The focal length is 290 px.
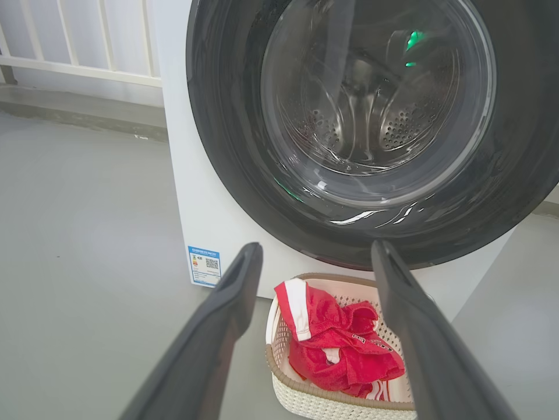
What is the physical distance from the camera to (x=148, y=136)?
1.466m

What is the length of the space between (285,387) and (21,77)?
2113 millimetres

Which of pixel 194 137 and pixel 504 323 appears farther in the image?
pixel 504 323

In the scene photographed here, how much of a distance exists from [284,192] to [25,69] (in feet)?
6.249

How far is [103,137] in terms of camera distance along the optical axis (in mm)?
1480

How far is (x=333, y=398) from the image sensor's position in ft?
1.229

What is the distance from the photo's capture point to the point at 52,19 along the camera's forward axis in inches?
56.06

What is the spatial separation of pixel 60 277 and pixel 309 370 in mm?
655

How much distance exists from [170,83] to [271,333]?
425 mm

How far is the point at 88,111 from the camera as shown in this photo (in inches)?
58.57

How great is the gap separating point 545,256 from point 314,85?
3.691 feet

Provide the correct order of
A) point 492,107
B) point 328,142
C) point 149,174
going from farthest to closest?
point 149,174
point 328,142
point 492,107

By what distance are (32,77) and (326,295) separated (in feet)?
6.506

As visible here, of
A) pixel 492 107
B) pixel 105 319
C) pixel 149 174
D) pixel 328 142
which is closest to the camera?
pixel 492 107

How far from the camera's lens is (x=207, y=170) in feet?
1.724

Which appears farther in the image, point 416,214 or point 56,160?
point 56,160

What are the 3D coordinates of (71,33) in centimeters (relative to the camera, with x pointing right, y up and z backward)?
(-97.0, 82.6, -144.1)

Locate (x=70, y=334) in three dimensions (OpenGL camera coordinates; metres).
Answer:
(-0.430, -0.257, -0.615)

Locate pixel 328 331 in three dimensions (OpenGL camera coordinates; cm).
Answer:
(9.0, -22.3, -49.9)

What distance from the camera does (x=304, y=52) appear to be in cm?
42.3

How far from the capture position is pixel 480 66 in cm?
34.9

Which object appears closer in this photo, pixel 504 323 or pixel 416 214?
pixel 416 214

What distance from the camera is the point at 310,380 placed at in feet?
1.609
